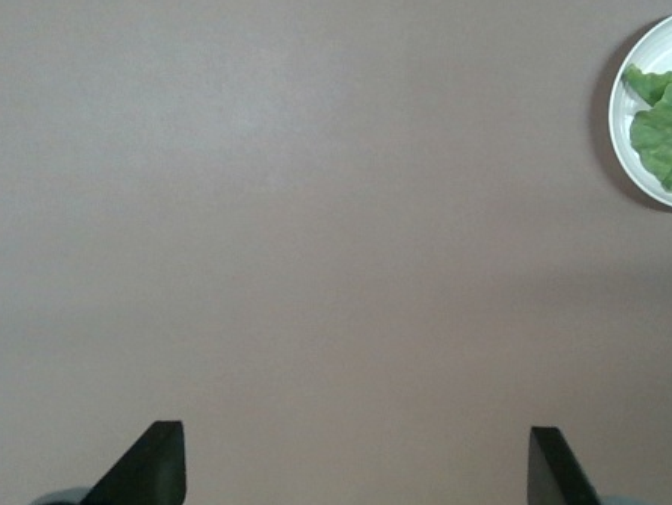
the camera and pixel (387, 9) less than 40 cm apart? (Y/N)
N

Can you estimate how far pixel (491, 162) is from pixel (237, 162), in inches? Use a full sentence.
The direct distance between pixel (237, 162) and pixel (491, 162) works out to 10.5 in.

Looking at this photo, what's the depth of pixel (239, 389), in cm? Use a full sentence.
Pixel (239, 389) lies at roughly 68.0 cm from the camera.

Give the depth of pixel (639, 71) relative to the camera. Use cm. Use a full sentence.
The depth of pixel (639, 71) is 53.7 cm.

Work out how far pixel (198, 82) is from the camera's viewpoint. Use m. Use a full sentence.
The depth of pixel (198, 82) is 0.619 m.

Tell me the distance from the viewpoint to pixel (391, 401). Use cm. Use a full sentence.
From the viewpoint of this photo, pixel (391, 401) is 65.6 cm away.

